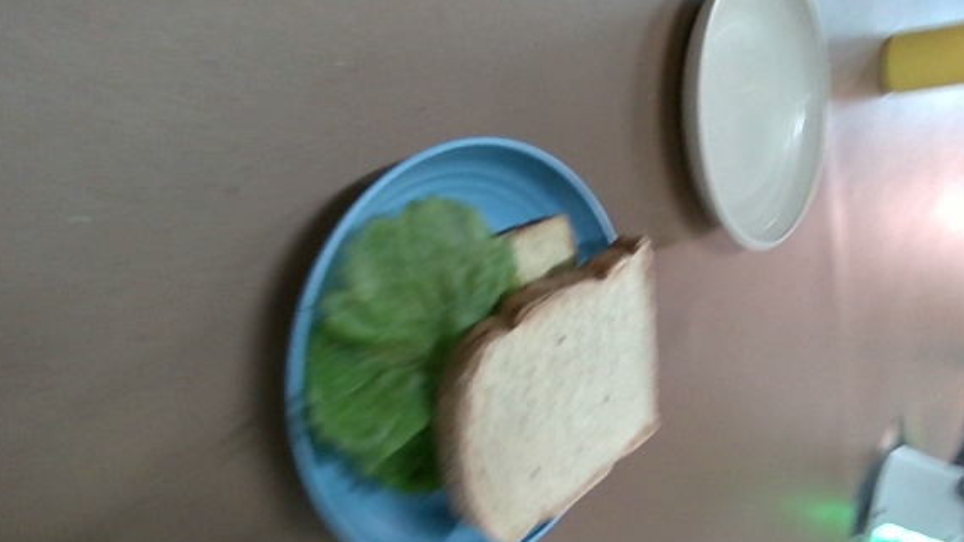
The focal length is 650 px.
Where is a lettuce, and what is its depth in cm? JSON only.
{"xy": [423, 271], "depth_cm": 26.1}
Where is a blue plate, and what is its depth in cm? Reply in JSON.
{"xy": [409, 536], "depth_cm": 30.0}
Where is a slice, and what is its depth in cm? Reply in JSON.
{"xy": [547, 398], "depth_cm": 29.1}
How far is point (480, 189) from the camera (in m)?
0.31
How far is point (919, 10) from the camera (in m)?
0.78
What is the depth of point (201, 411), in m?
0.24
